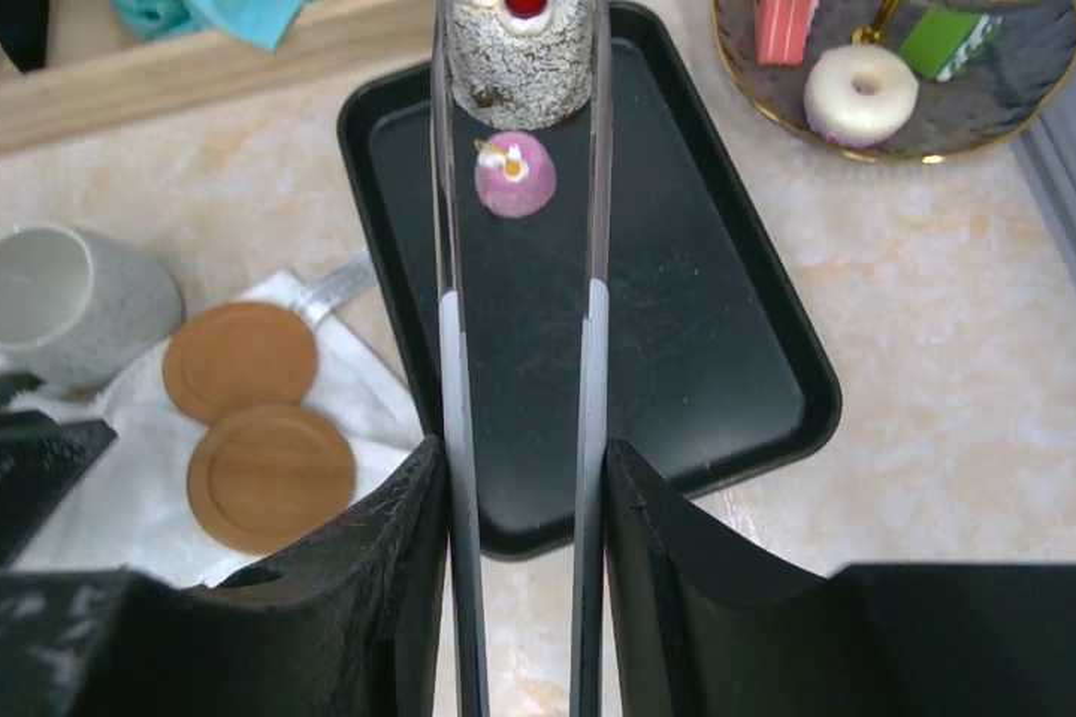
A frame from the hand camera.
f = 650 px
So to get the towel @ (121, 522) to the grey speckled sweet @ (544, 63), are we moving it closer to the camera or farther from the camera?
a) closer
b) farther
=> a
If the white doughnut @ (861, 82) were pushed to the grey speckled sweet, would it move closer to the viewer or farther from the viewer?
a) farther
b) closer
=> b
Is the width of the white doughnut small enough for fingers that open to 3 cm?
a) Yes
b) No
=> b
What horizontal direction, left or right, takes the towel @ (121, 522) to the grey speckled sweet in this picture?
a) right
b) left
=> a
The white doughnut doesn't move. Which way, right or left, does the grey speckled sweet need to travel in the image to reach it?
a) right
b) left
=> a
